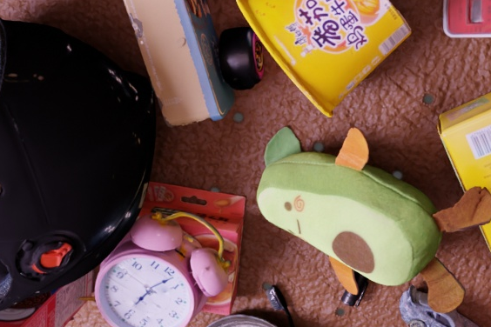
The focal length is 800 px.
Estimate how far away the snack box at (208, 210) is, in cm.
86.5
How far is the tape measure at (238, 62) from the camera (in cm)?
77.6
